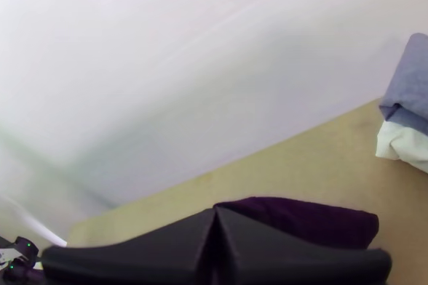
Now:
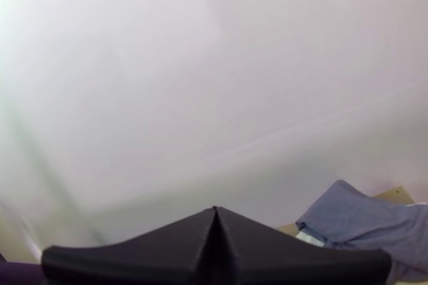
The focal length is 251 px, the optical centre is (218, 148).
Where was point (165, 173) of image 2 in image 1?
[138, 76]
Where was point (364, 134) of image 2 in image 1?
out of view
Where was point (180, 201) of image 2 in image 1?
[172, 112]
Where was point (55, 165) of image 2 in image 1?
[7, 124]
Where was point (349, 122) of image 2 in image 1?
out of view
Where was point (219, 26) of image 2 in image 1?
out of view
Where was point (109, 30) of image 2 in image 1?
out of view
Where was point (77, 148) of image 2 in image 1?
[19, 90]
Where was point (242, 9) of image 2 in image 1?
out of view
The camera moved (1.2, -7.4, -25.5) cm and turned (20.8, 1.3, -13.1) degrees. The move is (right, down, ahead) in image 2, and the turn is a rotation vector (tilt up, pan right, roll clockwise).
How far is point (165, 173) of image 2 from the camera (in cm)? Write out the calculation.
In image 1: (138, 76)
Lens distortion: too large to triangulate
Depth ≈ 70.0 cm
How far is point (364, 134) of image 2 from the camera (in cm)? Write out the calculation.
In image 1: out of view, so can't triangulate
Depth ≈ 58.0 cm
